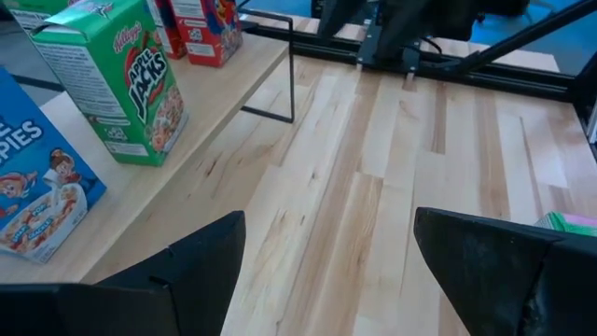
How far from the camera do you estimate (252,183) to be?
455 mm

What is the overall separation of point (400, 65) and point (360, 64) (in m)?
0.08

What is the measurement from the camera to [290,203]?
0.43 m

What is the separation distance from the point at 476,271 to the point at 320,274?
1.000 feet

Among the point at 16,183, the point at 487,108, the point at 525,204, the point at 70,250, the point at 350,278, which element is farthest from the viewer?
the point at 487,108

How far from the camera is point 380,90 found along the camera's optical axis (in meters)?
0.62

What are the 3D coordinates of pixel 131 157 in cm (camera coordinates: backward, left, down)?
(-26.9, 15.2, -1.3)

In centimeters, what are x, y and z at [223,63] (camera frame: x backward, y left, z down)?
(-38.7, 10.0, -13.8)

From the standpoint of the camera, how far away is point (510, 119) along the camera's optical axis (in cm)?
56.4

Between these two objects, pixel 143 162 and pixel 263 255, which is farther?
pixel 263 255

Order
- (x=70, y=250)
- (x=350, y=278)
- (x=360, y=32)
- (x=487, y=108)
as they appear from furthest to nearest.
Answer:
(x=360, y=32)
(x=487, y=108)
(x=350, y=278)
(x=70, y=250)

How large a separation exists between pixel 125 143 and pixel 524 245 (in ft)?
0.91

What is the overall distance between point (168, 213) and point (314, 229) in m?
0.20

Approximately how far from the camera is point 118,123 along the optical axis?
9.40 inches

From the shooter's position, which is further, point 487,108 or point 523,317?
point 487,108

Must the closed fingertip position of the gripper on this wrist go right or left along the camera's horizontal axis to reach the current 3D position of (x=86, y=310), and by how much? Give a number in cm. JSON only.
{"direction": "left", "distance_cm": 3.9}

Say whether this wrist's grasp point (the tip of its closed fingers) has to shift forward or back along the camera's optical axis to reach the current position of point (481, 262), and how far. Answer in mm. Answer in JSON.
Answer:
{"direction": "back", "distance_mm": 37}

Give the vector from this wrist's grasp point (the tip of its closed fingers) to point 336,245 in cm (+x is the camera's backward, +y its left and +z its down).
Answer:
(-28.0, -3.5, 7.5)

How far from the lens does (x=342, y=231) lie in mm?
402

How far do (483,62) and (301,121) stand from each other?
1.278ft

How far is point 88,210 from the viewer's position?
0.24 m

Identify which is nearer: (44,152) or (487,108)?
(44,152)

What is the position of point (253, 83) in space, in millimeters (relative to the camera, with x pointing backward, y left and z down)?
(-361, 57, -105)

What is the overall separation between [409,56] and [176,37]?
48.4 centimetres

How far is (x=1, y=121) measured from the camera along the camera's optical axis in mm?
170

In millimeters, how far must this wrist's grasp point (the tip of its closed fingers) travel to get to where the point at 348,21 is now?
198

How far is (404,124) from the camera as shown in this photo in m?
0.55
